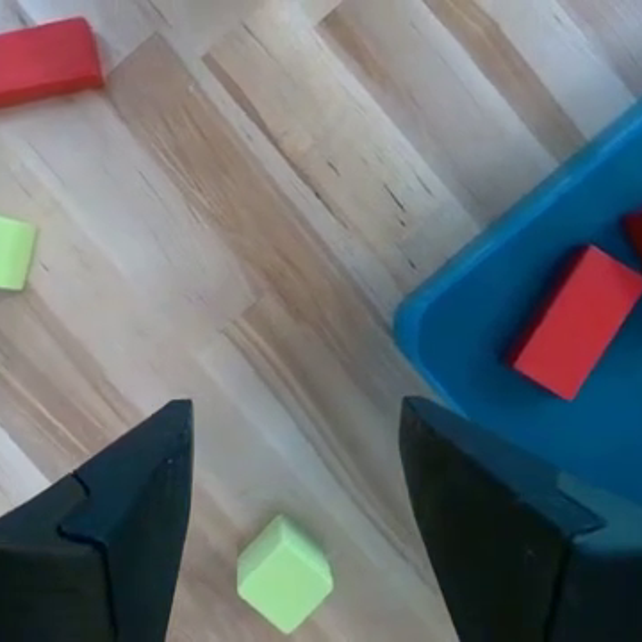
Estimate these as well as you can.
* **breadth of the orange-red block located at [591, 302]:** 32 mm
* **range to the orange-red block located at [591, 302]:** 241 mm
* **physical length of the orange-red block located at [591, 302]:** 60 mm
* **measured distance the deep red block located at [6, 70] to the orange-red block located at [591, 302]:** 264 mm
